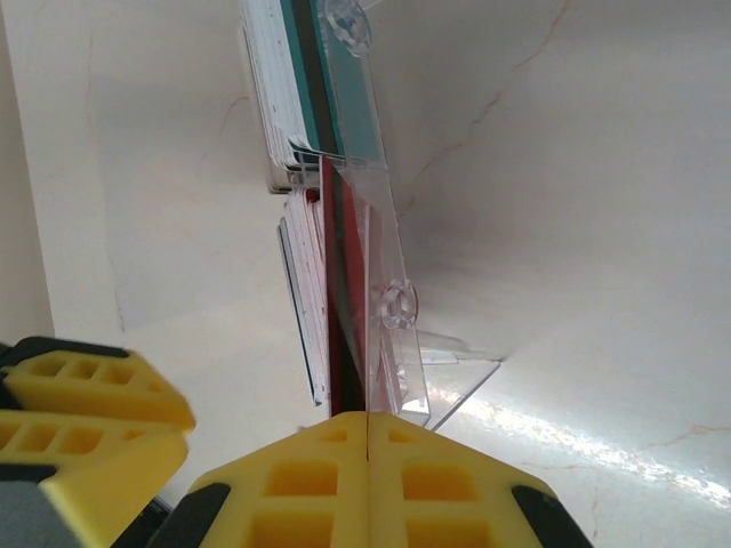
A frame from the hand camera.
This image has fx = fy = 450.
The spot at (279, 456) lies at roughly 2.8 inches from the camera.
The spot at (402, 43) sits 9.1 inches from the camera.
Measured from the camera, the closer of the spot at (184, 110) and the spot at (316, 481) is the spot at (316, 481).
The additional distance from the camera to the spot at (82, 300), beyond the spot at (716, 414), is 14.0 inches.
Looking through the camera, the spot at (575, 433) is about 8.4 inches away.
